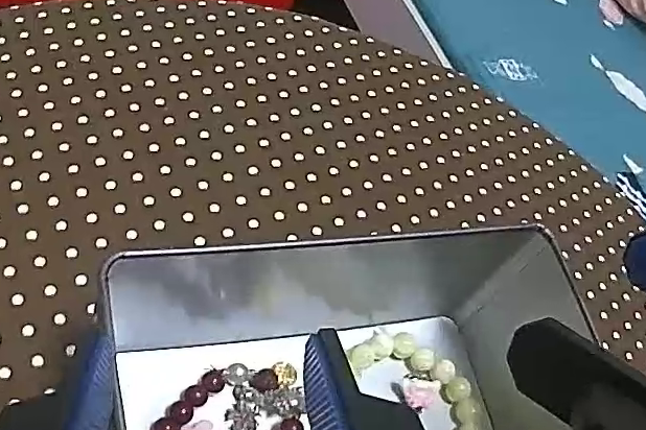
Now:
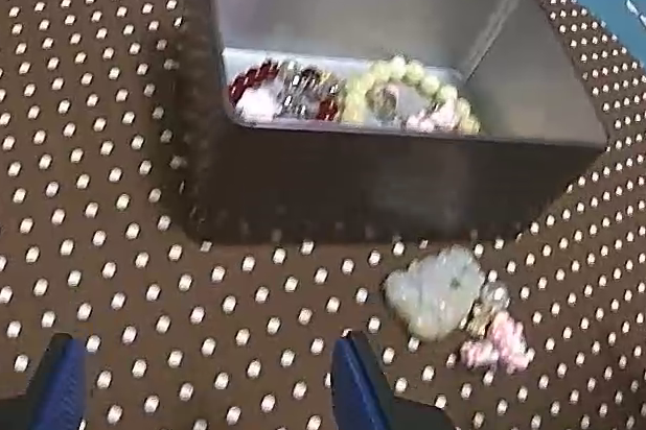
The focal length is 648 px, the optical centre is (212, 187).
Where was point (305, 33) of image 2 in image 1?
[258, 326]
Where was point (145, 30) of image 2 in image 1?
[51, 328]
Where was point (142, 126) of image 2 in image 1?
out of view
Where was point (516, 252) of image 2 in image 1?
out of view
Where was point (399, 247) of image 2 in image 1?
out of view
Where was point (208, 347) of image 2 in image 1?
out of view
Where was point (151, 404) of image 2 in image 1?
out of view
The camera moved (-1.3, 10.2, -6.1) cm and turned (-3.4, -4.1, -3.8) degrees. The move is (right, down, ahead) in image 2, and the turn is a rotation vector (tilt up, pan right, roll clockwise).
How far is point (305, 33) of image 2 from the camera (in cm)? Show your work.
Match in image 1: (258, 326)
Lens distortion: small
Corrected for the turn = (258, 326) rotated by (3.4, 4.1, 3.8) degrees = (296, 291)
Parallax in y = 291 - 33 = 258 px
Pixels from centre = 291 - 187 = 104 px
Depth = (focal length * move down - pixels from centre * move ahead) / parallax = (648 * 10.2 - 104 * (-6.1)) / 258 = (6609.6 - (-634.4)) / 258 = 7244 / 258 = 28.1 cm
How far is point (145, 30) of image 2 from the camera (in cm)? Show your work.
Match in image 1: (51, 328)
Lens distortion: too large to triangulate
Depth: about 28.1 cm
